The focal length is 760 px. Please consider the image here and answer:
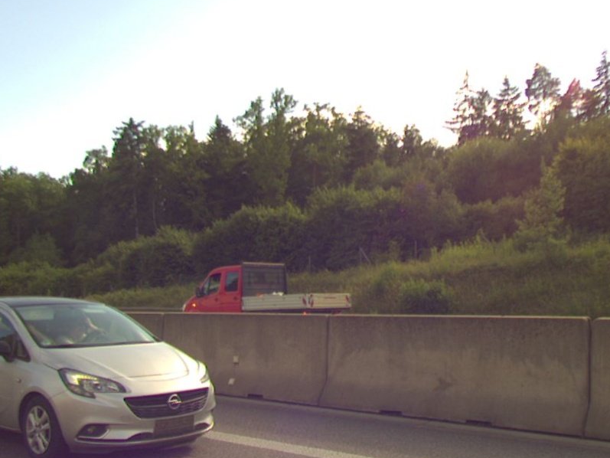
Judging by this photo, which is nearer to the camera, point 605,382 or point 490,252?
point 605,382

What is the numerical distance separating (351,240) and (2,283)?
45152 millimetres

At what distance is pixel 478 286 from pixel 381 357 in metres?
25.1

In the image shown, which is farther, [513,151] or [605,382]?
[513,151]

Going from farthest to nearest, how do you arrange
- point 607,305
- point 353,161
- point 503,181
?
point 353,161, point 503,181, point 607,305

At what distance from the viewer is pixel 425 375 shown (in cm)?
878

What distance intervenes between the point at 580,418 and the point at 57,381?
4969mm

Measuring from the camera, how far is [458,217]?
45.0 m

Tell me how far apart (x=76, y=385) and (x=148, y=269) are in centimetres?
5338

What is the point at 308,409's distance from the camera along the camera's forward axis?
31.7 ft

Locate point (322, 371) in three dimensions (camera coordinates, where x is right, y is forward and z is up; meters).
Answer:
(0.23, 9.83, -1.80)

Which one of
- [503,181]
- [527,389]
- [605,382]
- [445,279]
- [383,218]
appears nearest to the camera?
[605,382]

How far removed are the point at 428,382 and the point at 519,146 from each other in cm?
6185

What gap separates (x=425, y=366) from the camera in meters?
8.78

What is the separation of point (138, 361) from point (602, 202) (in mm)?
35395

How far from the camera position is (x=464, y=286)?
1332 inches

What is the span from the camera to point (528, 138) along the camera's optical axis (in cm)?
6751

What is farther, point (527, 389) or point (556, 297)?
point (556, 297)

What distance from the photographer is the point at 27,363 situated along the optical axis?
6.90 metres

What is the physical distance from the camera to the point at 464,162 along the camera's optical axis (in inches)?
2525

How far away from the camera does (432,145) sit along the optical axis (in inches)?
3107

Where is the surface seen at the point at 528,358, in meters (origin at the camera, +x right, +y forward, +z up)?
(2.36, 7.92, -1.32)

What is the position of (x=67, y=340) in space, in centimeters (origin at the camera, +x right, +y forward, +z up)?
(-267, 860, -122)
